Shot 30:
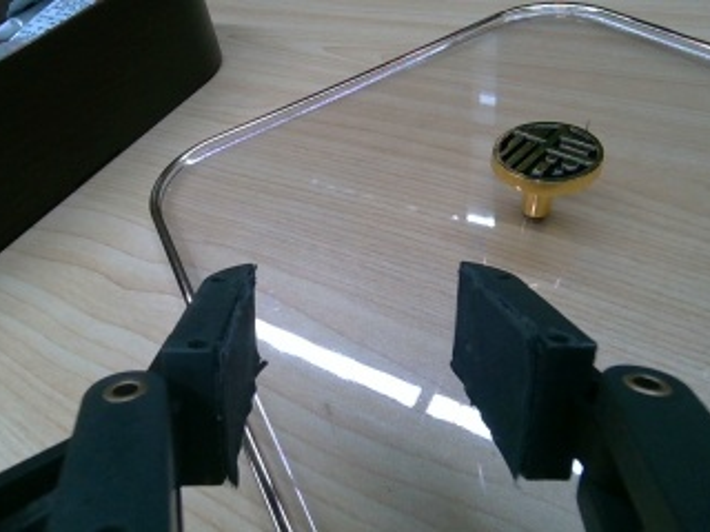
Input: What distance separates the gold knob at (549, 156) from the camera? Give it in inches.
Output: 6.2 inches
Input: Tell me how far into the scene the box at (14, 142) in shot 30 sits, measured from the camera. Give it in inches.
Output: 7.5 inches
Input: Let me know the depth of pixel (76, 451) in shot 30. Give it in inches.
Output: 2.1 inches
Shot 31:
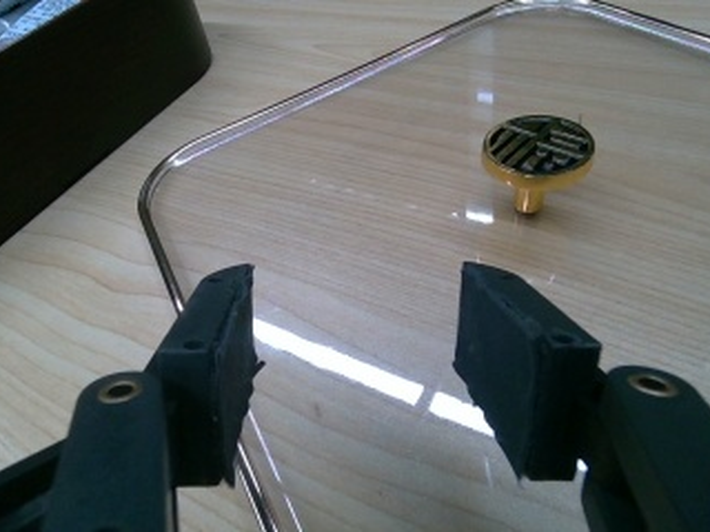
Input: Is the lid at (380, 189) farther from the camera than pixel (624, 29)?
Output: no
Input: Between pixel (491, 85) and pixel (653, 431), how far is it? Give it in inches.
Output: 8.0 inches
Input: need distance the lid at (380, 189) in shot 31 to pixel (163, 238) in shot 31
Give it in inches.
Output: 3.6 inches
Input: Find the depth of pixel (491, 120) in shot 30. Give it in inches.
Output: 8.7 inches
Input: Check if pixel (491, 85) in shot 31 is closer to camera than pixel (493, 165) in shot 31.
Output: no
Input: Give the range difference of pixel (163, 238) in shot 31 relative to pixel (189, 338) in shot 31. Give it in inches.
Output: 4.7 inches
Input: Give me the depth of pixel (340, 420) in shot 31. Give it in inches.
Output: 5.3 inches
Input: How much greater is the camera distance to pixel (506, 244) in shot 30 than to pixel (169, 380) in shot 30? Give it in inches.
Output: 4.2 inches
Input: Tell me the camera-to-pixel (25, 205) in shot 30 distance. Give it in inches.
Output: 8.0 inches
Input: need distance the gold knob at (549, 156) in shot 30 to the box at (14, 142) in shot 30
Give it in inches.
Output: 8.1 inches
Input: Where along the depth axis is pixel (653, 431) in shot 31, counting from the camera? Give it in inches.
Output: 2.3 inches
